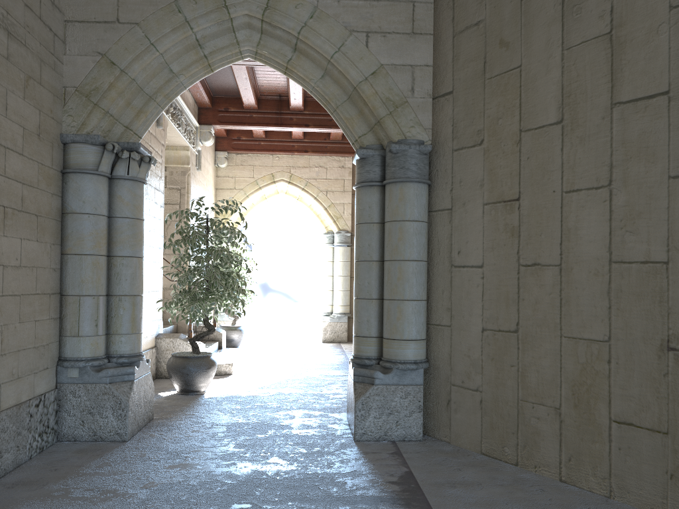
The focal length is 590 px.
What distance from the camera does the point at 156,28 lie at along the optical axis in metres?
3.37

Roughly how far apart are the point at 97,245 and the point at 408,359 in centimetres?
190

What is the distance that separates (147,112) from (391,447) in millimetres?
2438

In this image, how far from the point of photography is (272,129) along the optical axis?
770 centimetres

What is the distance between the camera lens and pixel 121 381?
3.39m

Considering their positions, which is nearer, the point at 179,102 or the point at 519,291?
the point at 519,291

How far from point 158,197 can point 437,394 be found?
341 centimetres

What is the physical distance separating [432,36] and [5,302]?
107 inches

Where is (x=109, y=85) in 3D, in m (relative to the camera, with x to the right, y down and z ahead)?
(-1.31, -1.12, 3.36)

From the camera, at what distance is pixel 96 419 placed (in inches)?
130

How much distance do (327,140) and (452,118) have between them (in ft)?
19.3

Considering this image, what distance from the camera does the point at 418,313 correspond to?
344cm

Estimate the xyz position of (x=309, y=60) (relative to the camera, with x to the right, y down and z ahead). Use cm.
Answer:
(-18, -135, 357)

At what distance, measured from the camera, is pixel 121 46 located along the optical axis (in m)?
3.36

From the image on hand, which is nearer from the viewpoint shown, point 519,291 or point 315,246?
point 519,291

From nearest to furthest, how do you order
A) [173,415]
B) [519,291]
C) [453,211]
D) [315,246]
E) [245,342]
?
[519,291] → [453,211] → [173,415] → [245,342] → [315,246]

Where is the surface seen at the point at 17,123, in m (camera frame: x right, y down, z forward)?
(-1.54, -0.76, 2.82)

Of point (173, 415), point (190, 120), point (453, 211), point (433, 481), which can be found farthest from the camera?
point (190, 120)

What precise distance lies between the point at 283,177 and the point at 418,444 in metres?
6.51

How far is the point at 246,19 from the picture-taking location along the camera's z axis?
347 centimetres

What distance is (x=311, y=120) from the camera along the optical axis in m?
7.62

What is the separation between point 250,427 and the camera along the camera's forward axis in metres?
3.69

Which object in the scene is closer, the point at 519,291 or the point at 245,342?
the point at 519,291
